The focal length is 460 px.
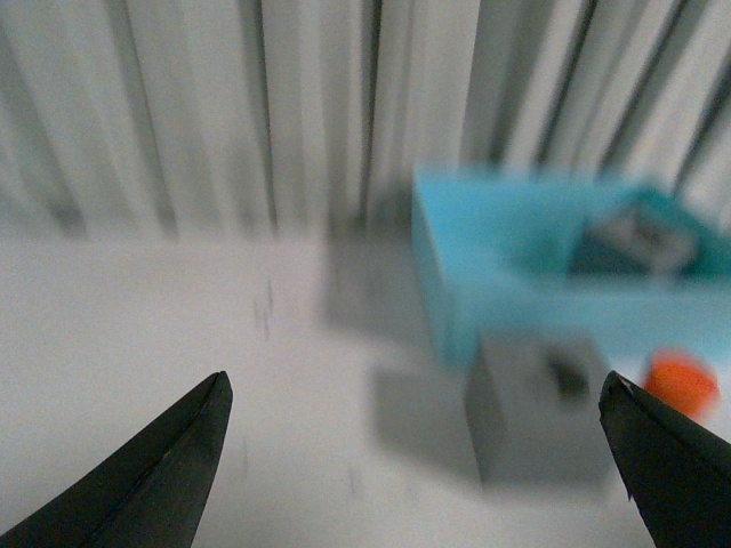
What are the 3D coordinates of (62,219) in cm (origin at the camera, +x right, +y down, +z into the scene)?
(-40.9, -8.2, 61.1)

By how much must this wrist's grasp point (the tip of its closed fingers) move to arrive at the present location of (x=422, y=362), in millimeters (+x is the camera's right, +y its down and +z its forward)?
(45, 57, 335)

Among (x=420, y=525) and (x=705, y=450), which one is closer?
(x=705, y=450)

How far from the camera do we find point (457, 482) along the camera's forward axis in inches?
13.40

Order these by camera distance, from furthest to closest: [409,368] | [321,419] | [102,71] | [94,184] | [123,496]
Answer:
[94,184], [102,71], [409,368], [321,419], [123,496]

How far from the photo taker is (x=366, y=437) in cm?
37.0

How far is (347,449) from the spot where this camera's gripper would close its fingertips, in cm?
28.3

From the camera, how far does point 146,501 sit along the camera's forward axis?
0.224 ft

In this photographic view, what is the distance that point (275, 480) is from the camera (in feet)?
1.112

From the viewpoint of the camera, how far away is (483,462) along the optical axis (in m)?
0.336

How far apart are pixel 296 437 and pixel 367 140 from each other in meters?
0.354

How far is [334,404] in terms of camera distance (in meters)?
0.395

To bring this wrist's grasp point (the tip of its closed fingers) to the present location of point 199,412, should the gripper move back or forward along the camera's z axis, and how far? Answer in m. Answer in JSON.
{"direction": "back", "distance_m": 0.019}

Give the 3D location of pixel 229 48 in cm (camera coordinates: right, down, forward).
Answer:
(-14.4, -24.5, 47.7)

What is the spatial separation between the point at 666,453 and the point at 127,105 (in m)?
0.584

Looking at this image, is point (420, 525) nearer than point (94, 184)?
Yes

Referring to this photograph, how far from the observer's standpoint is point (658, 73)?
0.516m

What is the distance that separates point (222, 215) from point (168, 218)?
0.077 metres

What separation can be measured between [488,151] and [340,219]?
0.696ft

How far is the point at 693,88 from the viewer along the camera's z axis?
0.524 m

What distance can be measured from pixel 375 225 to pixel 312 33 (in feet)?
0.827

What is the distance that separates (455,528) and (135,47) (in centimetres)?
54.3

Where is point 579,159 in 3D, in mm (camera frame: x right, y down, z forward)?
(271, -154, 573)

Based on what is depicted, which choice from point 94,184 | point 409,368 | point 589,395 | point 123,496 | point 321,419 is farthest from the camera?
point 94,184

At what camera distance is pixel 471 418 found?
1.225 ft

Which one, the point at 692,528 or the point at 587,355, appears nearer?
the point at 692,528

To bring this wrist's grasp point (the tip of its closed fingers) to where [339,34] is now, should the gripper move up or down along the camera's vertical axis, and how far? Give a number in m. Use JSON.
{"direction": "up", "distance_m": 0.279}
